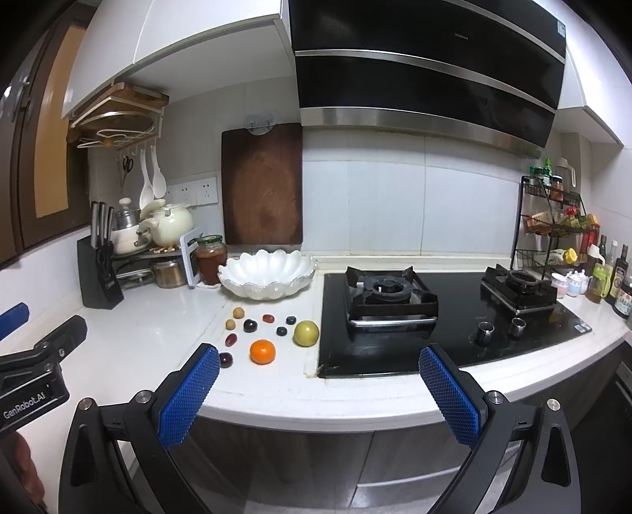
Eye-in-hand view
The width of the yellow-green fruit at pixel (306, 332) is 0.047 meters.
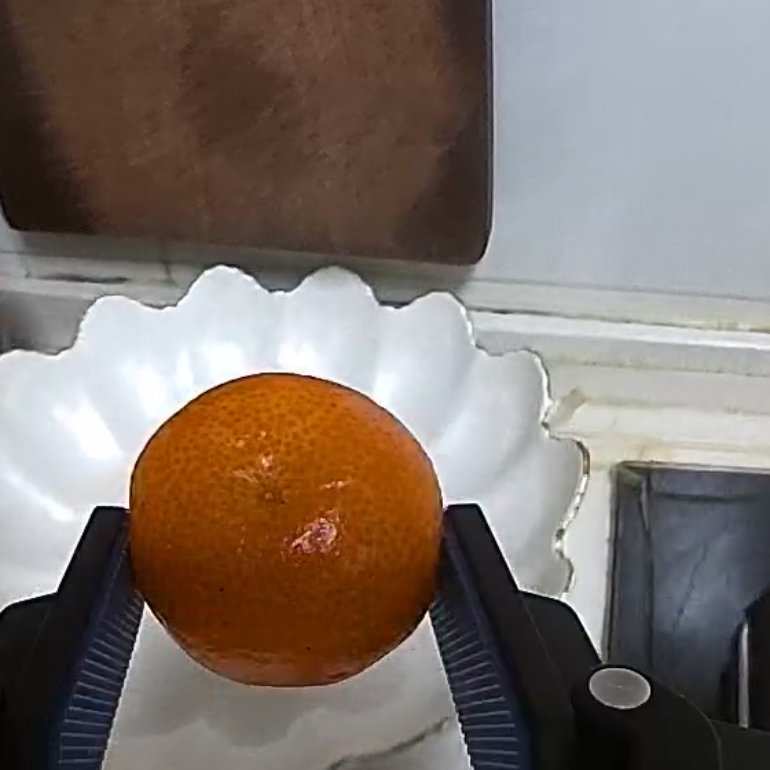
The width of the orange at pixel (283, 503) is 0.040 meters.
